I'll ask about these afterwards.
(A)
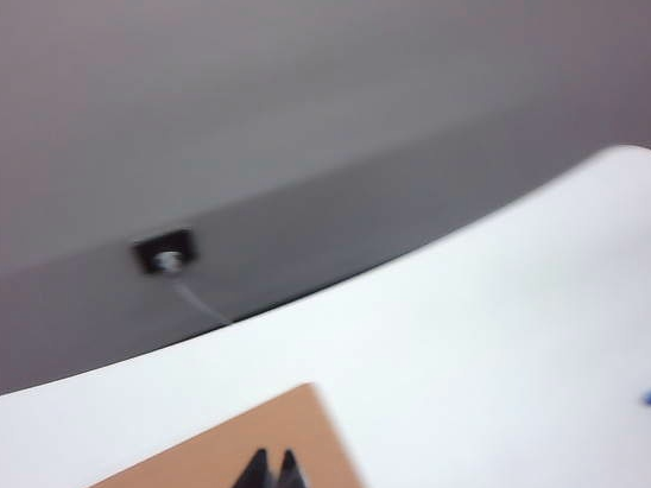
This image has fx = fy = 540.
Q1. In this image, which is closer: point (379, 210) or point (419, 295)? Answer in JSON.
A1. {"estimate": "point (419, 295)"}

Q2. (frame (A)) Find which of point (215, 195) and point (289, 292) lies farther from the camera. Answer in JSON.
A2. {"estimate": "point (289, 292)"}

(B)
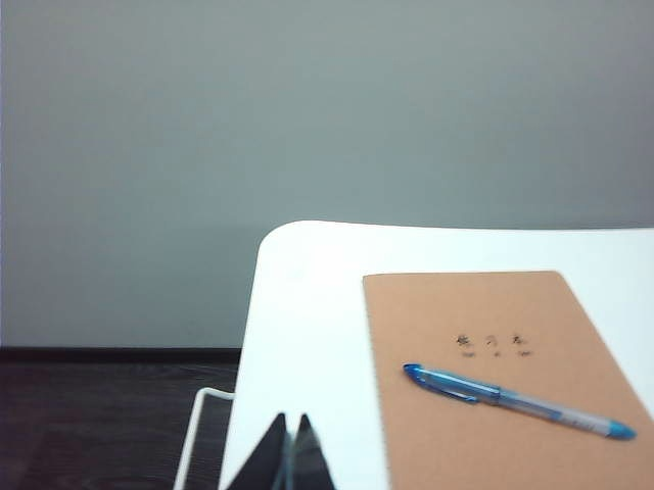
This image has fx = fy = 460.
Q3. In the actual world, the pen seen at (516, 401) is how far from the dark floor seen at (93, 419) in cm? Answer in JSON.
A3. {"estimate_cm": 106.6}

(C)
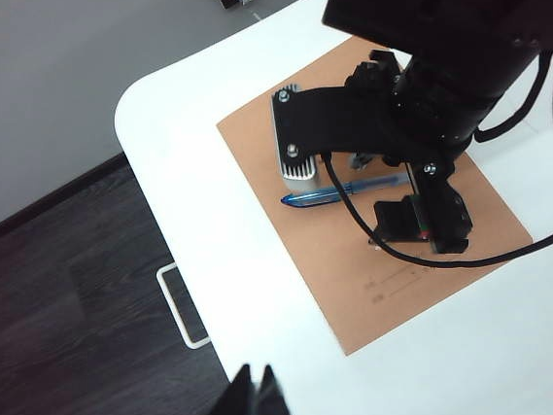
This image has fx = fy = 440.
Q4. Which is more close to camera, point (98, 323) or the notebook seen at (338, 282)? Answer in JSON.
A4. {"estimate": "notebook seen at (338, 282)"}

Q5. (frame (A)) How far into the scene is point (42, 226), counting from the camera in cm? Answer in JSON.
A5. {"estimate_cm": 75.0}

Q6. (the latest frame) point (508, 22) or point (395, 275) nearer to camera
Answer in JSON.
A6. {"estimate": "point (508, 22)"}

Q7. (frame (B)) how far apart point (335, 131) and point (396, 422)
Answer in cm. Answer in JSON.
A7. {"estimate_cm": 58.1}

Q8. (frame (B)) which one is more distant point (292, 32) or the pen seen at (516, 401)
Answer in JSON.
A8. {"estimate": "point (292, 32)"}

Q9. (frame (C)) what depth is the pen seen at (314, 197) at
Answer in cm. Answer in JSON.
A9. {"estimate_cm": 39.8}

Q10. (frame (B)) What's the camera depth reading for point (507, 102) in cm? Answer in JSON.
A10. {"estimate_cm": 76.3}

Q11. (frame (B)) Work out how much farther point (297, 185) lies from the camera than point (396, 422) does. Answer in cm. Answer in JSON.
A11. {"estimate_cm": 55.5}

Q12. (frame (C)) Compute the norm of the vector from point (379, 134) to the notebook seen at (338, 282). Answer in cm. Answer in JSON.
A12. {"estimate_cm": 16.1}

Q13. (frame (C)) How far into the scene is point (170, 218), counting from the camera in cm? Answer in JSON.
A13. {"estimate_cm": 44.8}

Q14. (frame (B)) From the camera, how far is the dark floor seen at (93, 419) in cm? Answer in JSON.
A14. {"estimate_cm": 108.0}

